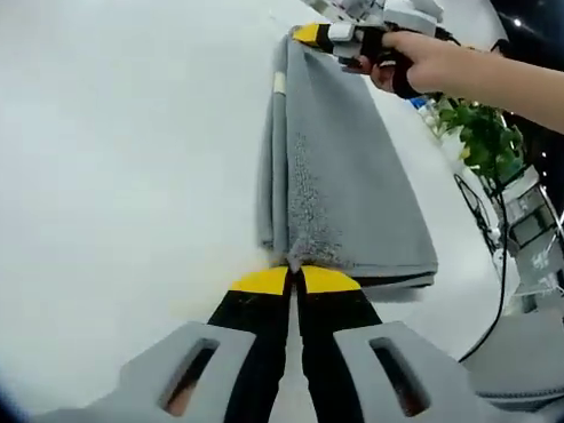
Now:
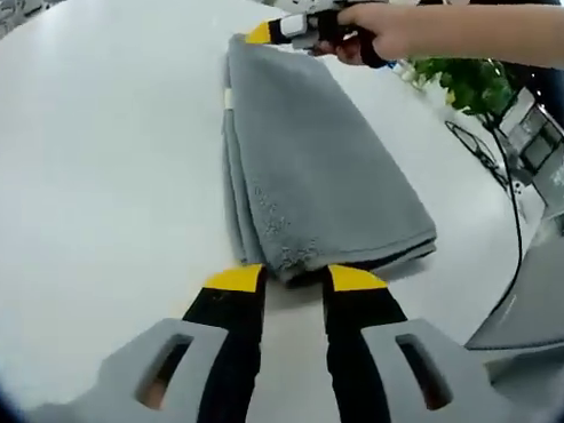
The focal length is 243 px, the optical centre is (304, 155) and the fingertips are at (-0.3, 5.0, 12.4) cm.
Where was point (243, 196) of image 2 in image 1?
[282, 176]
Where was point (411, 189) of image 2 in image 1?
[423, 222]
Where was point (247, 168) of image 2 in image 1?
[293, 152]
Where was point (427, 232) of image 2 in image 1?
[430, 265]
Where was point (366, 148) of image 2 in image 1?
[391, 172]
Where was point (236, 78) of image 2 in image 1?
[292, 66]
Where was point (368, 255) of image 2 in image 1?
[377, 271]
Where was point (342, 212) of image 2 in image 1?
[370, 220]
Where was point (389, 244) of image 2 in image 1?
[397, 265]
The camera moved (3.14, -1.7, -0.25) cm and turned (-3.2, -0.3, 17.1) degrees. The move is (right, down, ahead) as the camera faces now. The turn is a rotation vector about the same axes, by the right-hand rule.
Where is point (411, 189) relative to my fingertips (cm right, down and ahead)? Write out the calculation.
Same point in image 1: (423, 222)
Lens distortion: too large to triangulate
Depth by eye ≈ 22.6 cm
Right of the camera ≈ 10.7 cm
Down from the camera ≈ 3.4 cm
Offset = (right, down, depth) − fingertips = (10.7, 3.4, 22.6) − (-0.3, 5.0, 12.4) = (11.0, -1.6, 10.2) cm
Would closing now pinch that exact spot? no
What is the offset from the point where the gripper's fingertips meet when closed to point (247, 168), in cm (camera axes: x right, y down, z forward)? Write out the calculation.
Same point in image 1: (293, 152)
Lens distortion: small
With the camera's turn undone = (293, 152) rotated by (3.2, 0.3, -17.1) degrees = (292, 142)
Shift in x = 292 − 247 = 45 px
Pixels from centre = 292 − 304 = -12 px
Depth = (focal length × move right − pixels from centre × move ahead) / shift = (243 × 3.14 − (-12) × (-0.25)) / 45 = (763.02 − 3) / 45 = 760.02 / 45 = 16.9 cm
Right of the camera = (x − centre x) × depth / focal length = (247 − 304) × 16.9 / 243 = -4.0 cm
Down from the camera = (y − centre y) × depth / focal length = (168 − 155) × 16.9 / 243 = 0.9 cm
Offset = (right, down, depth) − fingertips = (-4.0, 0.9, 16.9) − (-0.3, 5.0, 12.4) = (-3.7, -4.1, 4.5) cm
Would closing now pinch that exact spot? no
